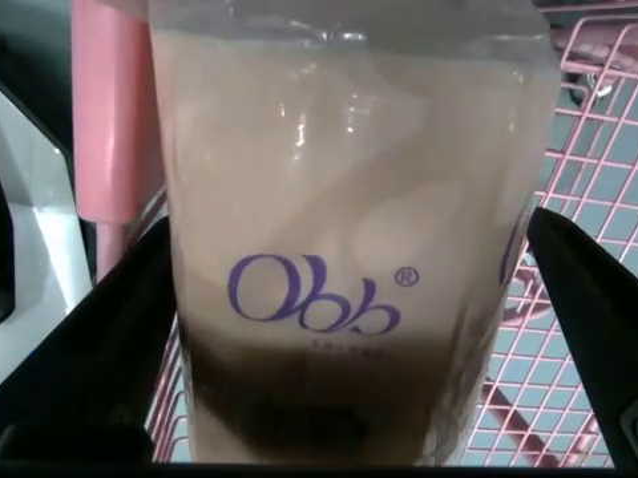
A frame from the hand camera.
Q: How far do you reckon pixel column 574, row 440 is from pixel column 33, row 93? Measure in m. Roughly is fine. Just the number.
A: 0.84
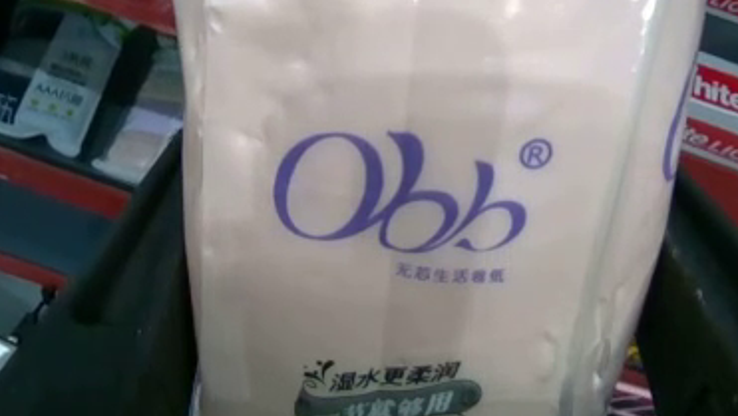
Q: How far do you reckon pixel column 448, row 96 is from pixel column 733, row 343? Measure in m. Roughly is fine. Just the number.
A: 0.04
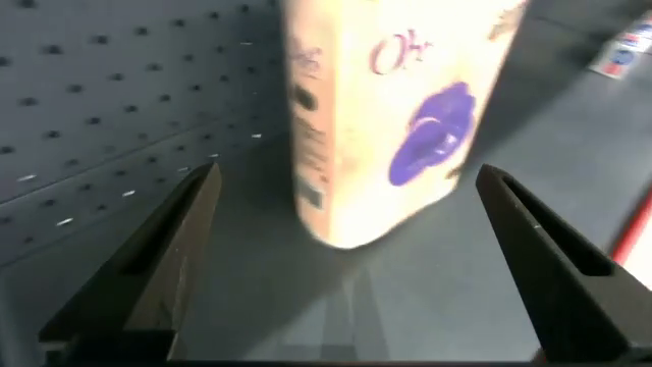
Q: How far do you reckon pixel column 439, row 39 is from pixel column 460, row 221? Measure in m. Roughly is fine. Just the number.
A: 0.18
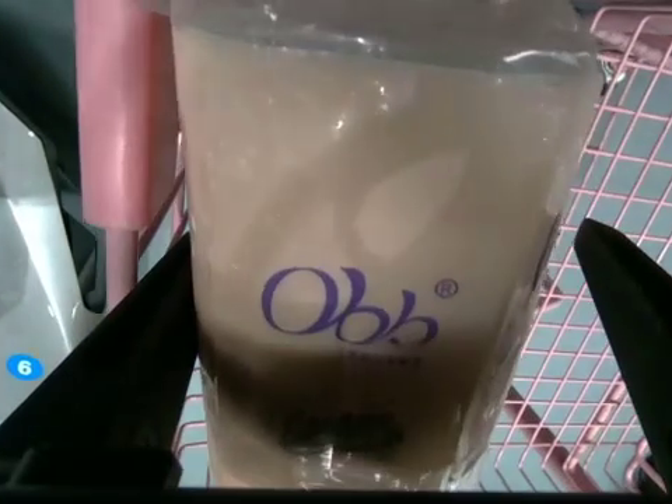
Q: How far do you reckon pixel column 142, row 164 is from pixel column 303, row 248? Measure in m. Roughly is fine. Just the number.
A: 0.04
